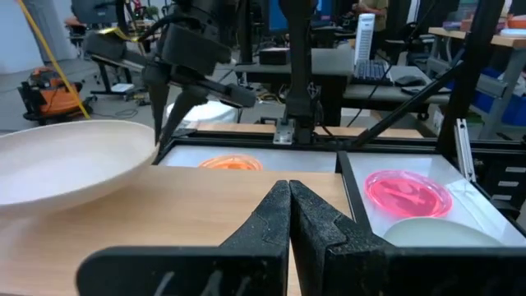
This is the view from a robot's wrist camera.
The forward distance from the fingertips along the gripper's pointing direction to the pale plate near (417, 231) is 26.0 centimetres.
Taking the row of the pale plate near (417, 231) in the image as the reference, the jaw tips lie above it.
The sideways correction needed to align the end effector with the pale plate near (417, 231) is 23.3 centimetres right.
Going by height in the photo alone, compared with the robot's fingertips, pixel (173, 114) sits higher.
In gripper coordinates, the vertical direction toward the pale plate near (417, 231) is down.
